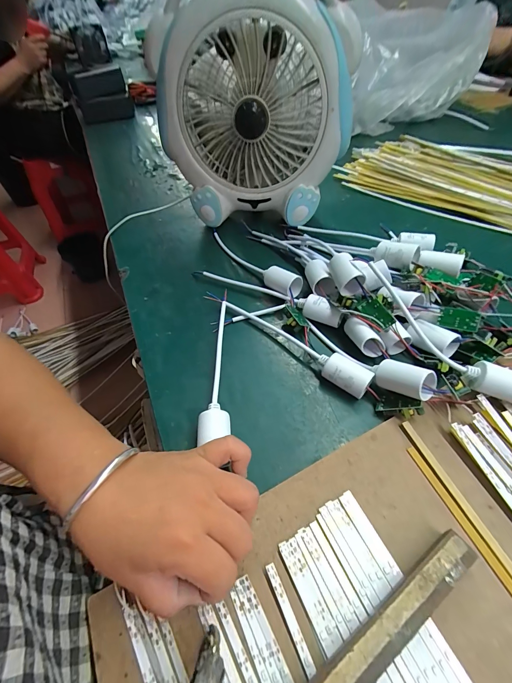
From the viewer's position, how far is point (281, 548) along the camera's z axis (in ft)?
0.72

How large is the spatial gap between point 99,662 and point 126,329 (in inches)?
46.33

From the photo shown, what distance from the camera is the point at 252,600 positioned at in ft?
0.67

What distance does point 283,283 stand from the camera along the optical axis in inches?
14.40

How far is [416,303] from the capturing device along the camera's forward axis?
12.60 inches

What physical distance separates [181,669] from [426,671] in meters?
0.15

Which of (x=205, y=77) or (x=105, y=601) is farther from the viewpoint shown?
(x=205, y=77)

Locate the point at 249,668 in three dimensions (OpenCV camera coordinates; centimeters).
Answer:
(-0.4, 19.9, 18.6)

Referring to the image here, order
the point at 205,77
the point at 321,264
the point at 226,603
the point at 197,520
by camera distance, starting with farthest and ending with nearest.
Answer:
the point at 205,77 → the point at 321,264 → the point at 226,603 → the point at 197,520

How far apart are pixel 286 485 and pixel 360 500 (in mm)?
58

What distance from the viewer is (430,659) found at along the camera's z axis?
18.6cm

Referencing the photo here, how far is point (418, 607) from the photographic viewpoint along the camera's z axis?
0.618 feet

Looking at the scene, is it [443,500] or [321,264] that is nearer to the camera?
[443,500]

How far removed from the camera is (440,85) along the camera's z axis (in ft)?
2.09

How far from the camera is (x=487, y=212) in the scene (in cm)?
46.2

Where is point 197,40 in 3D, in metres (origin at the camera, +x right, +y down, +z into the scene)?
(-0.062, -0.320, 0.324)

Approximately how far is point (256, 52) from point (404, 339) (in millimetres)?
339

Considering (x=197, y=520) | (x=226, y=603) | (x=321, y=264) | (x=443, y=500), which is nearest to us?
(x=197, y=520)

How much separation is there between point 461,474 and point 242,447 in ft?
0.59

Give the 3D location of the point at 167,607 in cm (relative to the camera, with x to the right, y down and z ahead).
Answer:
(-5.4, 16.1, 18.5)

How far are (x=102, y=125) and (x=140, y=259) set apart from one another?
0.78 m

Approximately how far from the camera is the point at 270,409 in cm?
29.1

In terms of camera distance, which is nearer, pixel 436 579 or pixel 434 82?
pixel 436 579
